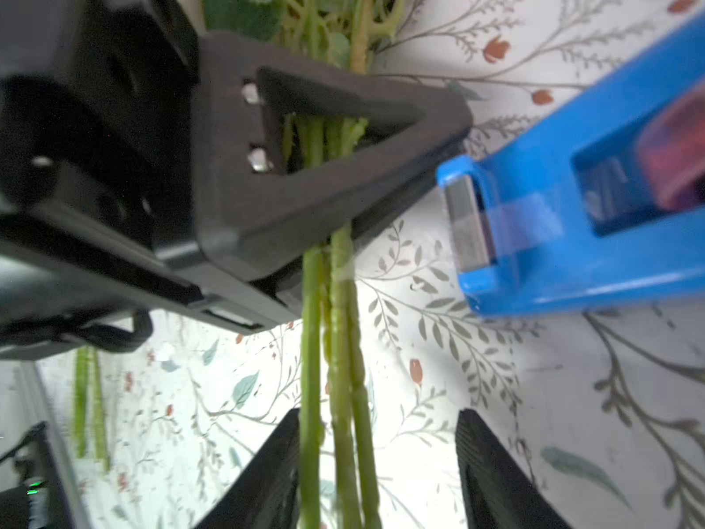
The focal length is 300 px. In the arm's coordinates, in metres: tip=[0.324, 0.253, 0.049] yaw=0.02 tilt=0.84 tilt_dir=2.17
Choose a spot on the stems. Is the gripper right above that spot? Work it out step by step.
Stems: pixel (341, 349)
Spot straight below the gripper: (383, 427)
Error right in the picture ≈ -0.001 m
Error up in the picture ≈ 0.024 m
Picture right, in the arm's axes = (cos(yaw), sin(yaw)) = (cos(0.02), sin(0.02)) = (1.000, 0.020)
Picture up, in the arm's axes = (-sin(yaw), cos(yaw)) = (-0.020, 1.000)
Move = error right * picture right + error up * picture up = -0.001 * (1.000, 0.020) + 0.024 * (-0.020, 1.000) = (-0.001, 0.024) m
Target = tip + move = (0.324, 0.253) + (-0.001, 0.024) = (0.323, 0.277) m
Length of the move = sqrt((-0.001)^2 + 0.024^2) = 0.024 m
Lined up (within 0.02 m)? 0.024 >= 0.02, so no
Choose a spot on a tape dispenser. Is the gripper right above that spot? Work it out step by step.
Tape dispenser: pixel (603, 266)
Spot straight below the gripper: (383, 427)
Error right in the picture ≈ 0.063 m
Error up in the picture ≈ 0.044 m
Picture right, in the arm's axes = (cos(yaw), sin(yaw)) = (cos(0.02), sin(0.02)) = (1.000, 0.020)
Picture up, in the arm's axes = (-sin(yaw), cos(yaw)) = (-0.020, 1.000)
Move = error right * picture right + error up * picture up = 0.063 * (1.000, 0.020) + 0.044 * (-0.020, 1.000) = (0.062, 0.045) m
Target = tip + move = (0.324, 0.253) + (0.062, 0.045) = (0.386, 0.298) m
Length of the move = sqrt(0.062^2 + 0.045^2) = 0.077 m
Lined up (within 0.02 m)? 0.077 >= 0.02, so no
